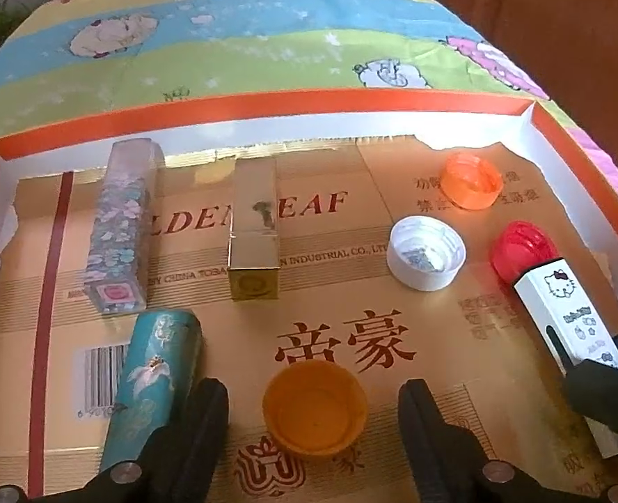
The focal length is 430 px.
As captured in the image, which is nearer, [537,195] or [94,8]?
[537,195]

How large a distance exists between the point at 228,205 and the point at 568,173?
0.586ft

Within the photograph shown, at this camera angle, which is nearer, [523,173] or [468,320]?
[468,320]

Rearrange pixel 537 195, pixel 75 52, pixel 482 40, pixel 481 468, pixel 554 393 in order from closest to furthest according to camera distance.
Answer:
pixel 481 468 → pixel 554 393 → pixel 537 195 → pixel 75 52 → pixel 482 40

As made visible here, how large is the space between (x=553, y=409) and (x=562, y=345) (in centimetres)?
2.5

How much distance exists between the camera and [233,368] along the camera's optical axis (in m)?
0.137

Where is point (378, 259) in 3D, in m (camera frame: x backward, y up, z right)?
(-0.171, -0.003, 0.028)

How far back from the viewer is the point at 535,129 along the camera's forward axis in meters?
0.221

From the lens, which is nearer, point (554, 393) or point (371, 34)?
point (554, 393)

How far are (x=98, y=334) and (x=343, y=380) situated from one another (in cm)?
8.9

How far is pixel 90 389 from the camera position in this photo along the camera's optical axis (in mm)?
127

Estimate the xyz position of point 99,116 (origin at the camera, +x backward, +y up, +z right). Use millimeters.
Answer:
(-175, 63, -97)

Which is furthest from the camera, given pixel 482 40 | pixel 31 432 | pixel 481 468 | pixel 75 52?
pixel 482 40

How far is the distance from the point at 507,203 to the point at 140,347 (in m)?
0.181

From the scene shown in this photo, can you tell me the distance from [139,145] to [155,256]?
5.4 centimetres

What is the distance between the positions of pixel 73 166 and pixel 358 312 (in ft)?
0.501

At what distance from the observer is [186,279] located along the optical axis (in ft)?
0.521

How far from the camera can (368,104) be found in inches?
8.05

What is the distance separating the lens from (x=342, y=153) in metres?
0.213

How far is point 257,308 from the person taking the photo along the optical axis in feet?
0.500

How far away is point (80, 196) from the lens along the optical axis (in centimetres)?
18.2

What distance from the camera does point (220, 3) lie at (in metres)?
0.363

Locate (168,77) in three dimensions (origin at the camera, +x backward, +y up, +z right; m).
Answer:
(-0.262, 0.118, -0.094)
